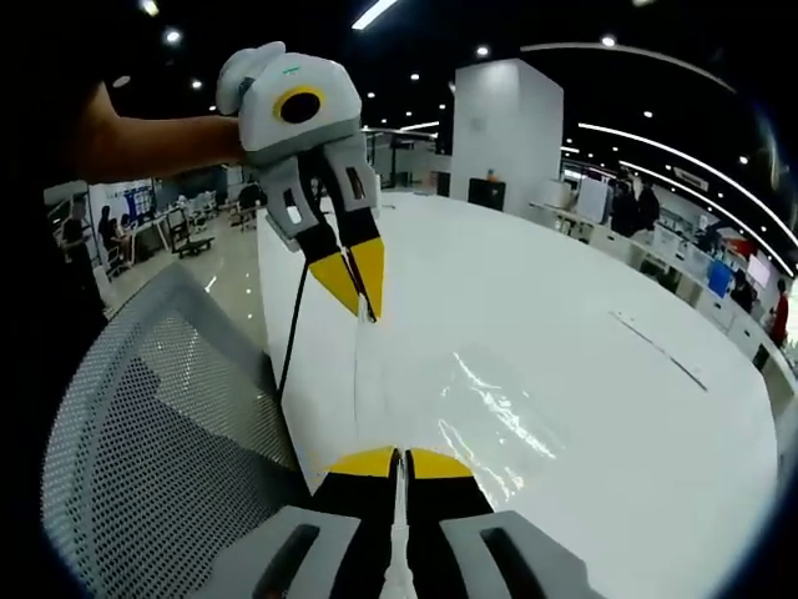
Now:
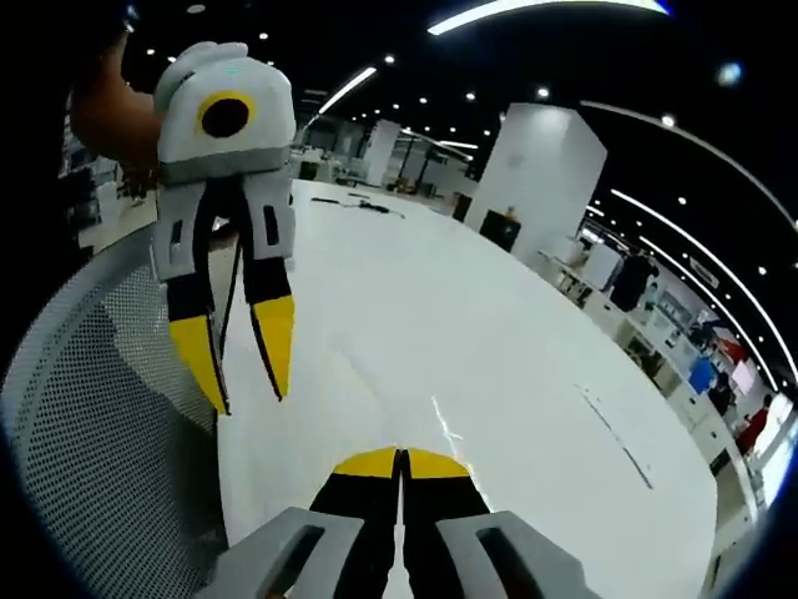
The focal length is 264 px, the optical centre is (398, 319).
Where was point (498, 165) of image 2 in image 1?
[463, 133]
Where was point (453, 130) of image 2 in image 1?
[409, 114]
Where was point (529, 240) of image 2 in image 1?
[517, 195]
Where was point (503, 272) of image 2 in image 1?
[503, 230]
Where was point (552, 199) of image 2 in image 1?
[526, 149]
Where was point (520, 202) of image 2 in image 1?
[497, 162]
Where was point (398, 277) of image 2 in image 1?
[412, 260]
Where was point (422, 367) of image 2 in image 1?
[465, 331]
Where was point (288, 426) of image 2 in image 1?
[362, 419]
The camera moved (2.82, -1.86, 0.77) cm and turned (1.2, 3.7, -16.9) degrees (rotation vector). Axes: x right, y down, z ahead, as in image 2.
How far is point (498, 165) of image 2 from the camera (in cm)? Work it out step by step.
Match in image 1: (463, 133)
Lens distortion: too large to triangulate
Depth by eye ~ 228.2 cm
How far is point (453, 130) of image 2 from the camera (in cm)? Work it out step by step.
Match in image 1: (409, 114)
Lens distortion: too large to triangulate
Depth by eye ~ 424.4 cm
